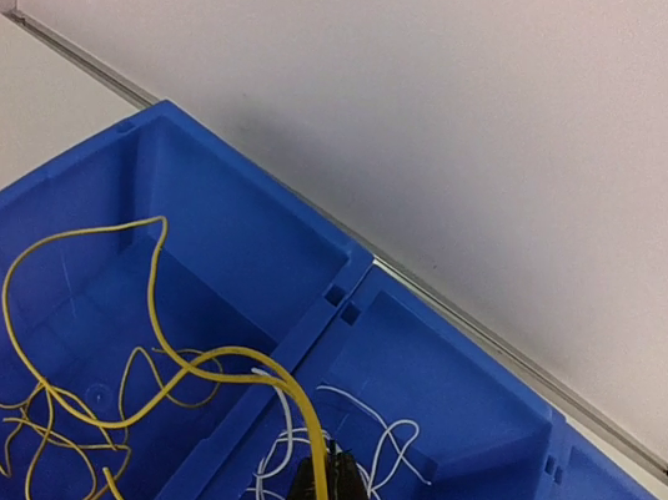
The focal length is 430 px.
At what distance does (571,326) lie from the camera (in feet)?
1.253

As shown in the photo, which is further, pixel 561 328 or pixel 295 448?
pixel 561 328

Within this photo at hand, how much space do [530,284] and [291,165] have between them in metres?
0.252

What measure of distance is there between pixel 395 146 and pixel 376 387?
0.631 ft

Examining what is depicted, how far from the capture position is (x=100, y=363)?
23.0 centimetres

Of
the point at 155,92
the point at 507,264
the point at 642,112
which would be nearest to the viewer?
the point at 642,112

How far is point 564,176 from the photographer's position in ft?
0.981

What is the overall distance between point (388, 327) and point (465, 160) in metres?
0.168

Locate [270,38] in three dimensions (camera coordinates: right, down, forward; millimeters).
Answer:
(-52, -176, 324)

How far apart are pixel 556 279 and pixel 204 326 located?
0.304 m

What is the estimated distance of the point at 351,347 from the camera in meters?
0.254

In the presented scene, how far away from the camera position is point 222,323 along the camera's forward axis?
0.928 feet

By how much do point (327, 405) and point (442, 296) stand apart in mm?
194

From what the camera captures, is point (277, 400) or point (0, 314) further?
point (0, 314)

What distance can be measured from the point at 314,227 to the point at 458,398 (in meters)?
0.131

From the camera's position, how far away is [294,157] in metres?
0.394

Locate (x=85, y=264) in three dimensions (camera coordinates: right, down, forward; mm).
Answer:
(-157, 9, 241)

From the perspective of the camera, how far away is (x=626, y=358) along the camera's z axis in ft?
1.229

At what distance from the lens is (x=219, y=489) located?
0.426ft

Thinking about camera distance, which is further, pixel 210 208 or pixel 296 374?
pixel 210 208

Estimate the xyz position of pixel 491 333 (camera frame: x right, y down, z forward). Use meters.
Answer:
(0.165, 0.087, 0.425)

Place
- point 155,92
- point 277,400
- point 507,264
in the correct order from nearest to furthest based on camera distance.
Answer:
1. point 277,400
2. point 507,264
3. point 155,92

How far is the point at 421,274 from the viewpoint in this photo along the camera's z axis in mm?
420
